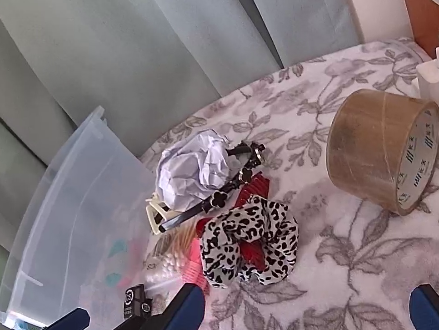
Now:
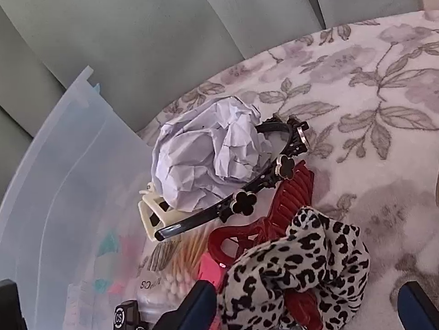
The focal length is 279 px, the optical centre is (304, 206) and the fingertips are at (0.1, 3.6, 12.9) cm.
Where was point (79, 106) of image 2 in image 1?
[95, 138]
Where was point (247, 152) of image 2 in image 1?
[221, 167]
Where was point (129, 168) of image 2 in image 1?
[131, 189]
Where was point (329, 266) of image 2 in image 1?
[268, 228]
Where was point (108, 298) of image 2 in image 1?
[117, 291]
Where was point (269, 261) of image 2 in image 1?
[228, 221]
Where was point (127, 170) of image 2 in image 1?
[130, 191]
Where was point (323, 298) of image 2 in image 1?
[269, 254]
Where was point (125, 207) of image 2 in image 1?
[128, 220]
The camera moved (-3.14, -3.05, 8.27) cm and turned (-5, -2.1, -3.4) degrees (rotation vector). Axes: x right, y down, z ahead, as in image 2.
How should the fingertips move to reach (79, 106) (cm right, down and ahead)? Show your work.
Same point in image 1: (95, 138)
Lens distortion: too large to triangulate
Estimated depth: about 18.7 cm
Right of the camera: about -21.4 cm
Down from the camera: about -9.5 cm
From the fingertips = (right, down, depth) - fingertips = (-21.4, -9.5, 18.7) - (0.1, 3.6, 12.9) = (-21.5, -13.1, 5.8) cm
Between the fingers? no
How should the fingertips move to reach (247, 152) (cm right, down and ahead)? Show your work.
Same point in image 1: (221, 167)
Lens distortion: too large to triangulate
Estimated depth: about 18.5 cm
Right of the camera: about -3.9 cm
Down from the camera: about -3.7 cm
From the fingertips = (right, down, depth) - fingertips = (-3.9, -3.7, 18.5) - (0.1, 3.6, 12.9) = (-4.0, -7.3, 5.6) cm
Between the fingers? no
